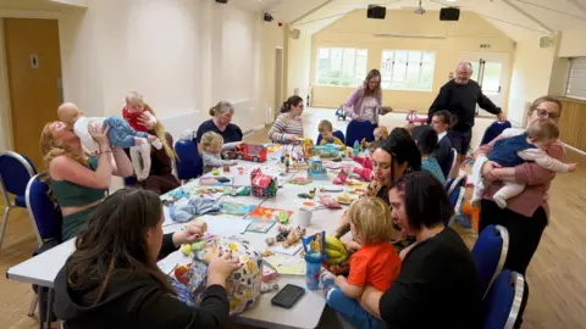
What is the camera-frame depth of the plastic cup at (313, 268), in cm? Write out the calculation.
Edge pixels: (313, 251), (313, 290)
True size across the line of sight ≈ 16.0 cm
Apparent size = 290 - 251 = 39 px
Focal length ≈ 440 px
Depth = focal length × true size / apparent size = 440 × 16.0 / 39 = 180.5 cm
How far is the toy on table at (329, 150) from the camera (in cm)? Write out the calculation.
Edge pixels: (314, 151), (341, 150)
True size across the line of sight ≈ 26.7 cm
Apparent size = √((341 - 314)² + (151 - 150)²) = 27 px
Depth = focal length × true size / apparent size = 440 × 26.7 / 27 = 435.1 cm
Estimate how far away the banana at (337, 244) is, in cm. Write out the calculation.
Edge pixels: (325, 245), (346, 250)
True size across the line of sight ≈ 9.9 cm
Apparent size = √((346 - 325)² + (250 - 245)²) = 22 px
Depth = focal length × true size / apparent size = 440 × 9.9 / 22 = 198.0 cm
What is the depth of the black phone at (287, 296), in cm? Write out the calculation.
Edge pixels: (298, 285), (277, 306)
True size across the line of sight ≈ 11.6 cm
Apparent size = √((298 - 277)² + (306 - 285)²) = 30 px
Depth = focal length × true size / apparent size = 440 × 11.6 / 30 = 170.1 cm
